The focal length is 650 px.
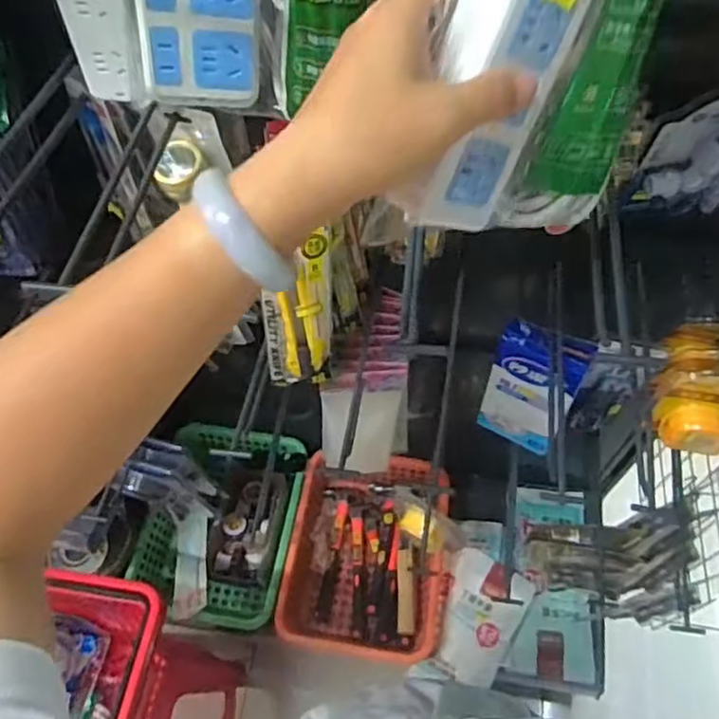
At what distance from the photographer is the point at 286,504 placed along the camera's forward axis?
4.145ft

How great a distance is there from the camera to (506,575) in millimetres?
1223

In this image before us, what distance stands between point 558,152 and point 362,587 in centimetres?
105.6

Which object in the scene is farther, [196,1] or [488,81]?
[196,1]

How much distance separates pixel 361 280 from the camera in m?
0.650

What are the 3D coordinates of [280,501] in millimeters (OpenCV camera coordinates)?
(-154, 276, 1262)

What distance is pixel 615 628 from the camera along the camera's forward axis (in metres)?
1.196

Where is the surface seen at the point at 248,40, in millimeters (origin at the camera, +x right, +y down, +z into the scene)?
(-64, -185, 377)

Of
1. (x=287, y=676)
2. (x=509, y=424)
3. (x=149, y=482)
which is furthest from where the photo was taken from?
(x=287, y=676)

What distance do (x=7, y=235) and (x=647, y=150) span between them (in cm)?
61.8

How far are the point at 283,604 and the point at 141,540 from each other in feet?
0.982

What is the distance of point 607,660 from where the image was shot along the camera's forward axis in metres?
1.198

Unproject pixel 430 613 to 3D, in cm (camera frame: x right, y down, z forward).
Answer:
(12.5, 45.0, 115.2)

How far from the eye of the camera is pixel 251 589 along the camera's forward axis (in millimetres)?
1278

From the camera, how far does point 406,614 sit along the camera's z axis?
116.7cm

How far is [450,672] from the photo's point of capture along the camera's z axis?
1.122 metres

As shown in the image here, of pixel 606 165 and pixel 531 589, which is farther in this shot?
pixel 531 589

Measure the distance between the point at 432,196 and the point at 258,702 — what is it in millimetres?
1267

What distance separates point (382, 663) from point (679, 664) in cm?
50.5

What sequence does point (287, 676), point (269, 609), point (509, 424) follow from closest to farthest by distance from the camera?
point (509, 424)
point (269, 609)
point (287, 676)

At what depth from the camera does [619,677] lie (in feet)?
3.864

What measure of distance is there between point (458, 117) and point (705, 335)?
1.976ft
